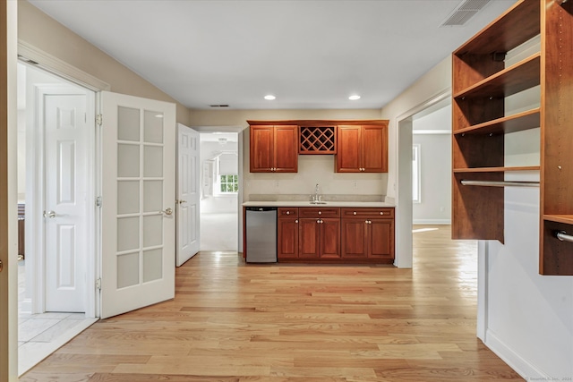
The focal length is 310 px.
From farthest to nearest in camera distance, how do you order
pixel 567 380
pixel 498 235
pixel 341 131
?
1. pixel 341 131
2. pixel 498 235
3. pixel 567 380

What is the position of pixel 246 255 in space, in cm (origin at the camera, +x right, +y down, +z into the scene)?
(-60, 97, 462)

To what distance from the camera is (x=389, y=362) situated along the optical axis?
2.12 meters

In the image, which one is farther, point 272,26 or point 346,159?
point 346,159

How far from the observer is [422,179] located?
338 inches

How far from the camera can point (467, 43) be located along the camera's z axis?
1.86 m

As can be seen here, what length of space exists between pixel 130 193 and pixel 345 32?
95.0 inches

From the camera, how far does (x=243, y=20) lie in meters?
2.33

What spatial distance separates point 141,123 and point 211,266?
2.36 meters

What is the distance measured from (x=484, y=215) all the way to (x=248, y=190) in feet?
12.3

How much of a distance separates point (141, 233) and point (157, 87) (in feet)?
6.68

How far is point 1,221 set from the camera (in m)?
1.16

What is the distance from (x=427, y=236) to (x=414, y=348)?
16.2ft

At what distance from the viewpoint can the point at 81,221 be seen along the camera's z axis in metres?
2.88

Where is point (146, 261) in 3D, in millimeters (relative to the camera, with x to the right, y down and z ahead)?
(-1399, 706, 3066)

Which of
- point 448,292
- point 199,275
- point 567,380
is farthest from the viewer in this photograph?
point 199,275

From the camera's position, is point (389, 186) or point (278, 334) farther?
point (389, 186)

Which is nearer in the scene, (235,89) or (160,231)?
(160,231)

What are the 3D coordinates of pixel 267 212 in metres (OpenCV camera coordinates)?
(-0.29, 0.32, 4.62)

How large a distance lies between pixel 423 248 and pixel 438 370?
13.0 ft

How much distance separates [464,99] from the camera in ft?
6.59

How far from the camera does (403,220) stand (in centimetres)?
451

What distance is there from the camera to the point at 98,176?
276 centimetres
